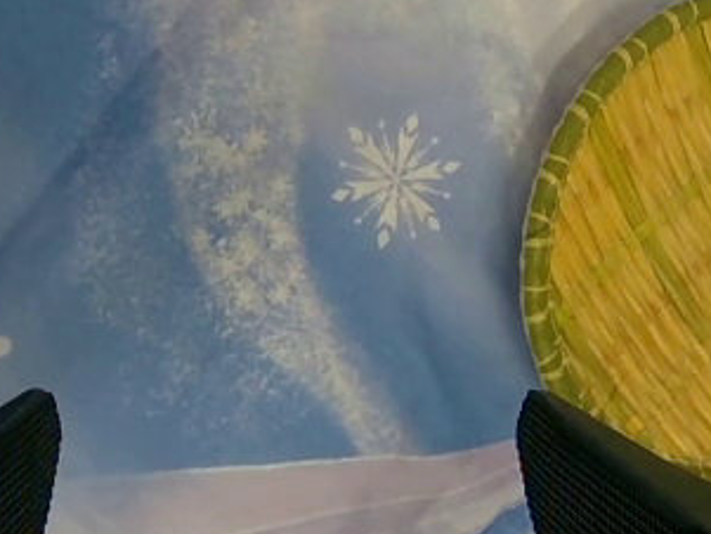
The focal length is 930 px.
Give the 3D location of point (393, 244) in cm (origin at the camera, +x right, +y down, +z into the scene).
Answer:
(1.2, -0.7, 30.4)

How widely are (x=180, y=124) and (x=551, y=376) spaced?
0.479 ft

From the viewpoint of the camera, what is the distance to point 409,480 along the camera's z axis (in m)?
0.318

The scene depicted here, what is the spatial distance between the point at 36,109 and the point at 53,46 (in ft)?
0.061

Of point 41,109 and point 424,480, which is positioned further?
point 424,480

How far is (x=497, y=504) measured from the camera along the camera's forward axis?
12.98 inches

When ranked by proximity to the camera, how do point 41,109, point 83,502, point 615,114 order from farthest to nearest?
point 615,114, point 83,502, point 41,109

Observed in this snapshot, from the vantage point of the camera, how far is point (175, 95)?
0.902ft

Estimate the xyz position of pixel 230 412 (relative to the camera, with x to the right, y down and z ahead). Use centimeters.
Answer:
(-4.0, 4.7, 29.5)

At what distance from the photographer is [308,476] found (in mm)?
307

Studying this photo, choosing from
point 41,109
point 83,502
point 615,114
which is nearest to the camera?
point 41,109

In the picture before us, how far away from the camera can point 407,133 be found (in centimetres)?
30.0

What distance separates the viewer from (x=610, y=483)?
11.0cm

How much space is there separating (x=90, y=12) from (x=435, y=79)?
108 millimetres

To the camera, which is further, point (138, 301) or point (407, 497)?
point (407, 497)

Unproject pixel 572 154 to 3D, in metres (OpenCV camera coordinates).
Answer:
(0.069, -0.036, 0.301)

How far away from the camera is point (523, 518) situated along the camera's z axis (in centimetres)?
33.4

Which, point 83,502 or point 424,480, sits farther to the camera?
point 424,480

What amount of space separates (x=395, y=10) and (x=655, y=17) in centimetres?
8.3

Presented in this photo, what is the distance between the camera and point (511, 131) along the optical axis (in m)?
0.311

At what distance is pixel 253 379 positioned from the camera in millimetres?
296

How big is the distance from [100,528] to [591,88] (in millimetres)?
209

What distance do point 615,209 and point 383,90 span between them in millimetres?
89
